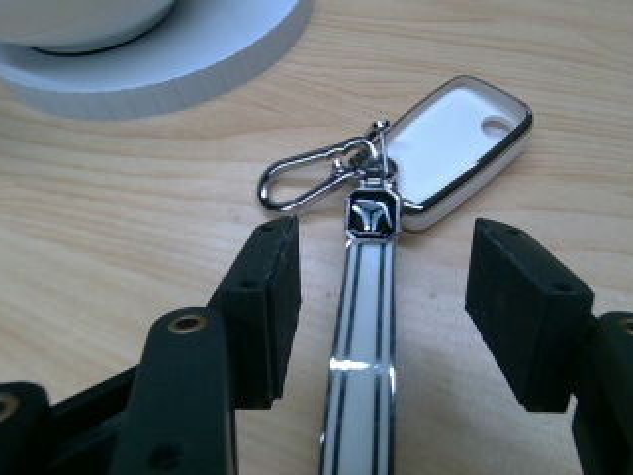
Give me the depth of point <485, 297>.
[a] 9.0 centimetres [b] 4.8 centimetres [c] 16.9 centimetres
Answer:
a
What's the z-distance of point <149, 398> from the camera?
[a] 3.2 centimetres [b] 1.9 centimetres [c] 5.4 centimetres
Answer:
c
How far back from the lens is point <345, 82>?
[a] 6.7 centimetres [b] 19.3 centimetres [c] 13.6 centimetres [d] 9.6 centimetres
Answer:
b
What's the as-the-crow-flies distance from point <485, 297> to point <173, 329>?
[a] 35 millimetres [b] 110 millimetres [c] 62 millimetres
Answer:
c
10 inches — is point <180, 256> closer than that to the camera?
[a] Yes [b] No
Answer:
a
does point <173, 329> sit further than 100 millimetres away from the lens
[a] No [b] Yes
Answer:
a
